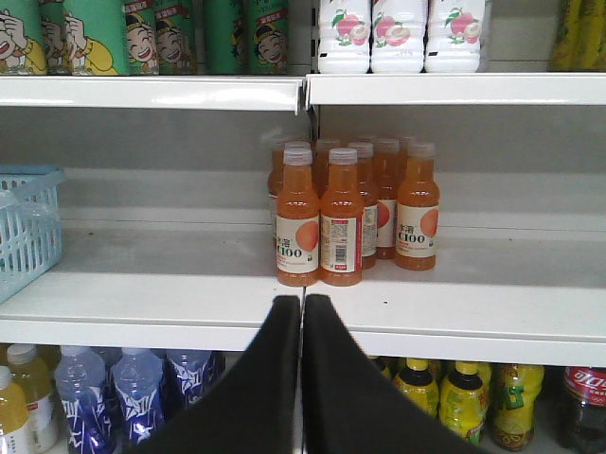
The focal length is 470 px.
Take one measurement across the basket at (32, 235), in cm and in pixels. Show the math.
True span ≈ 18.5 cm
Opposite edges: (32, 166), (32, 280)
Span in pixels = 280 - 166 = 114 px
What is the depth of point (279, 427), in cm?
6.3
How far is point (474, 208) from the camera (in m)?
0.868
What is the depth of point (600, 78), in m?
0.449
